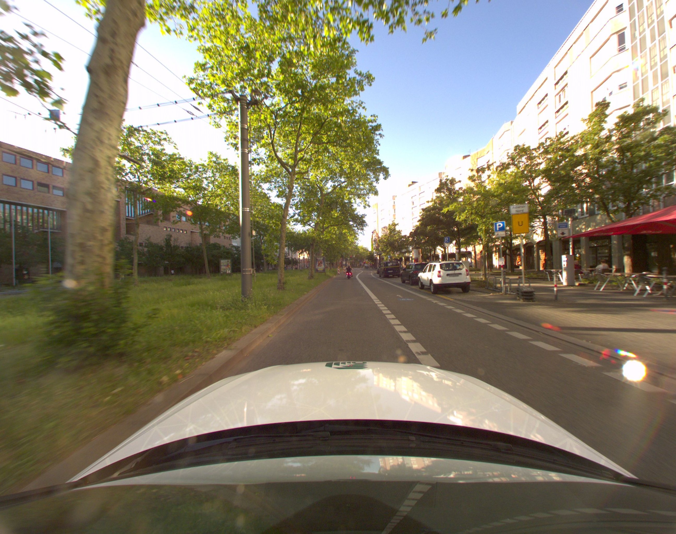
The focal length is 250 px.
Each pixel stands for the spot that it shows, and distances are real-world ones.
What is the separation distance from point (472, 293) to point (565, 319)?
18.8 feet

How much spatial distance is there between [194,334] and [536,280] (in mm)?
19970

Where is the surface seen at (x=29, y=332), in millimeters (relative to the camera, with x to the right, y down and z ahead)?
(-7192, 1508, 5814)

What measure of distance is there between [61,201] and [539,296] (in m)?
65.8

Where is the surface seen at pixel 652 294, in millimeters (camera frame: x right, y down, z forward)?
(11222, 1040, 9161)

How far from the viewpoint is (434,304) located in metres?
9.45

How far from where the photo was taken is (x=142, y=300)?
37.4 ft

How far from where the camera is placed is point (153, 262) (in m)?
45.9

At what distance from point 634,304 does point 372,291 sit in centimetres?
978

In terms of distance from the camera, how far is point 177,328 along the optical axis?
515 cm

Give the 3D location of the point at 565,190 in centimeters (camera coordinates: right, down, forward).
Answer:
(1357, -451, 1544)

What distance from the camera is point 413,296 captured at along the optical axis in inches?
474

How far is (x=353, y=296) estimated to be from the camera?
12355 millimetres

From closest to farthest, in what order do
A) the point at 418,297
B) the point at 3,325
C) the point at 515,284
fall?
the point at 3,325 → the point at 418,297 → the point at 515,284

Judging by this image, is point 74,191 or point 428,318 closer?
point 74,191

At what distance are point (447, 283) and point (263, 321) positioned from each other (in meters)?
8.57

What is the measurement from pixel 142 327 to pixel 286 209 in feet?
34.3

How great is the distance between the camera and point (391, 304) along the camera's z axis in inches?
371

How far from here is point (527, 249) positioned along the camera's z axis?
36.0 m

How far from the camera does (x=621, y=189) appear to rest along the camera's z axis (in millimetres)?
11942

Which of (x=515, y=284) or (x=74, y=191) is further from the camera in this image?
(x=515, y=284)

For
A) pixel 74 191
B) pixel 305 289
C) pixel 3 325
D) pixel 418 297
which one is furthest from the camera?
pixel 305 289

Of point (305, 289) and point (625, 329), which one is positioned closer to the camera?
point (625, 329)
